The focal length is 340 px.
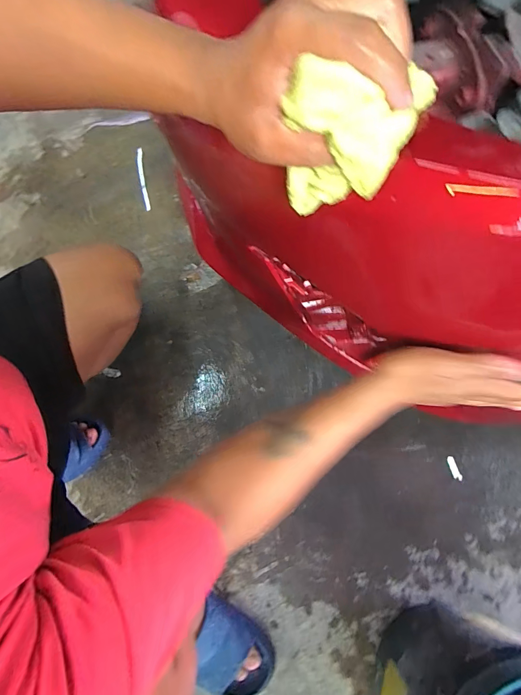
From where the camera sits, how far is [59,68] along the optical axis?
0.779 ft

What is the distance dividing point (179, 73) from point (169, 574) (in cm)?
36.6

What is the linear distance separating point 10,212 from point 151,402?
78.5cm

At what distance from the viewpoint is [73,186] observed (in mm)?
1106

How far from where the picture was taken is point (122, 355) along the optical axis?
0.858 m

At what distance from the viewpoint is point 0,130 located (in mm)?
1224

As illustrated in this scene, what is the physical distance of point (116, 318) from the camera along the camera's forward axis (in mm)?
613

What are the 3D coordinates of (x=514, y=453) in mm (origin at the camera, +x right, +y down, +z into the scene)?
(539, 226, 704)

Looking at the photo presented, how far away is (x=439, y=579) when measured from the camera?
63.9 cm

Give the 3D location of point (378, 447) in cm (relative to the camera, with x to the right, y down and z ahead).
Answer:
(25.7, 21.7, 73.1)

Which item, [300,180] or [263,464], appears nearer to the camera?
[300,180]

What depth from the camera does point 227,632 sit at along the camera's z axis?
59.0 cm

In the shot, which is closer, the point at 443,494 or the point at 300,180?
the point at 300,180

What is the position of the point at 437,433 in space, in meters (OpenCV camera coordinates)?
(0.385, 0.188, 0.729)

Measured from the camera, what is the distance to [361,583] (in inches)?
25.21

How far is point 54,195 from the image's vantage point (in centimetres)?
109.9

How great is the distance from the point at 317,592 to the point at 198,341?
23.21 inches

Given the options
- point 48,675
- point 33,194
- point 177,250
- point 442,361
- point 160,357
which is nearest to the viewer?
point 48,675

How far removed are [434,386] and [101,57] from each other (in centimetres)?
36.5

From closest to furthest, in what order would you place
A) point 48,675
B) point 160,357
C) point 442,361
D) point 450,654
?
1. point 48,675
2. point 442,361
3. point 450,654
4. point 160,357

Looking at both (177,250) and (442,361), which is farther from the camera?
(177,250)

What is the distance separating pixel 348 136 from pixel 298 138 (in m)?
0.034

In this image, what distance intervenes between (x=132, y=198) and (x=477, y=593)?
1.263m
